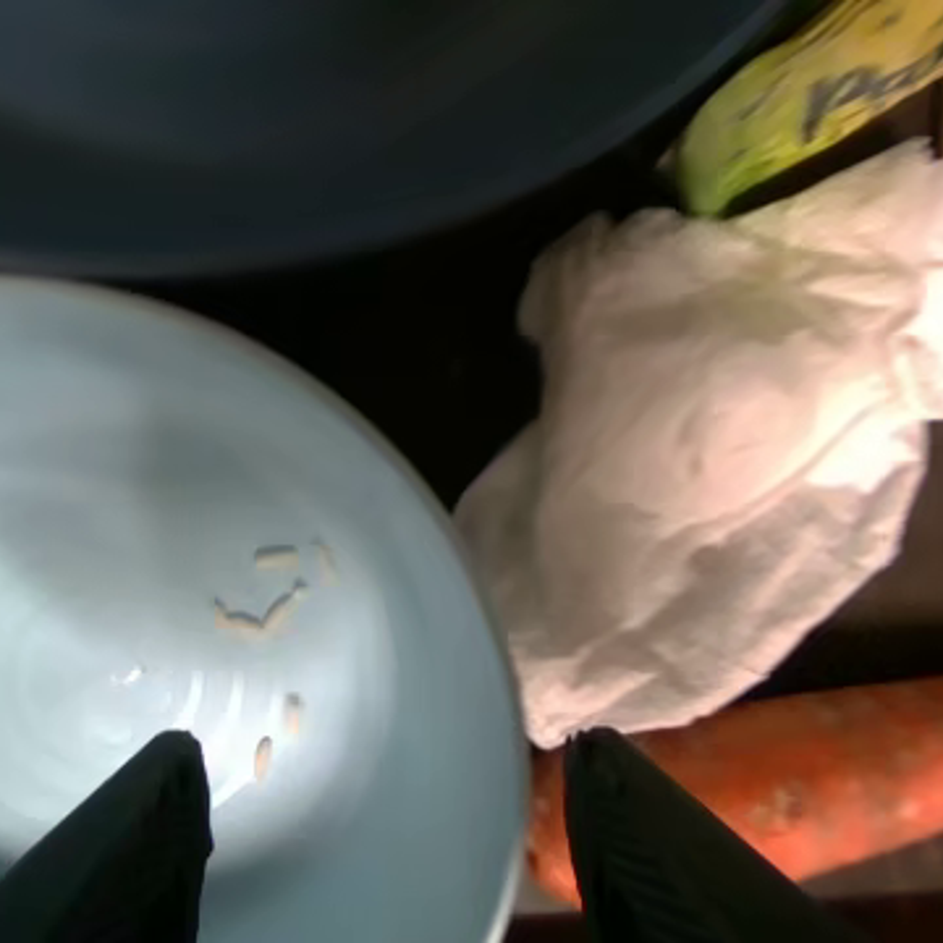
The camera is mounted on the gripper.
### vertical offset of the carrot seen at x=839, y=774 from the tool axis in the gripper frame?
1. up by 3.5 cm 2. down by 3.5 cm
2

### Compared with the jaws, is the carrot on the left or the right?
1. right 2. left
1

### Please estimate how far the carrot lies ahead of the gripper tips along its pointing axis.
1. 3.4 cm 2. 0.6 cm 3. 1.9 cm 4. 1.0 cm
1

